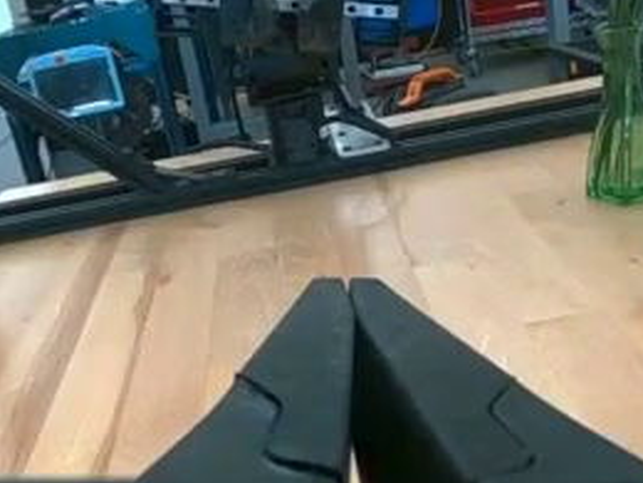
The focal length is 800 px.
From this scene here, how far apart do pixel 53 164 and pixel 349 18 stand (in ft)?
8.188

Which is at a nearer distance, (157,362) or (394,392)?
(394,392)

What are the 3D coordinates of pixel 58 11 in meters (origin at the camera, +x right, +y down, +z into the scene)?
(-0.938, -0.817, 2.728)

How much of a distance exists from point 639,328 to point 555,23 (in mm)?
3652

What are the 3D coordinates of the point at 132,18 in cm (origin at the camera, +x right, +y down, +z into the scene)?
(-64.2, -75.2, 261.5)

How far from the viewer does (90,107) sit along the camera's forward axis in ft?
8.529

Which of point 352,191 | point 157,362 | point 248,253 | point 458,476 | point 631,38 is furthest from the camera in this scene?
point 352,191

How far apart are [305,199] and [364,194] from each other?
5.7 cm

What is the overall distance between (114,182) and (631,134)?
1.579 ft

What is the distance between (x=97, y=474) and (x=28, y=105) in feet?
1.357

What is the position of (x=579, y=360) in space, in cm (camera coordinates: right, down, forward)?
(13.4, 6.1, 43.4)

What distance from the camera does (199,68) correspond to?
2.807 metres

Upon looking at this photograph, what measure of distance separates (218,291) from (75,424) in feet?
0.526

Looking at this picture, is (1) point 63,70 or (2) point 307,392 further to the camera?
(1) point 63,70

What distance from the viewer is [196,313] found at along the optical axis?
55.7 centimetres

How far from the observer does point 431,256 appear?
22.74 inches

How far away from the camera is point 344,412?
7.1cm

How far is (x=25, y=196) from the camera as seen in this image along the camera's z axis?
2.854 feet

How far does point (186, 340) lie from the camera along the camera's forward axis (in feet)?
1.714

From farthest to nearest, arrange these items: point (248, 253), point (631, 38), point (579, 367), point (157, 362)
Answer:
point (248, 253) > point (631, 38) > point (157, 362) > point (579, 367)

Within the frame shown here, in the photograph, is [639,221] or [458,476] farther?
[639,221]

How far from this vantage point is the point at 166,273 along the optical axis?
2.062ft

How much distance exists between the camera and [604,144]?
23.54 inches
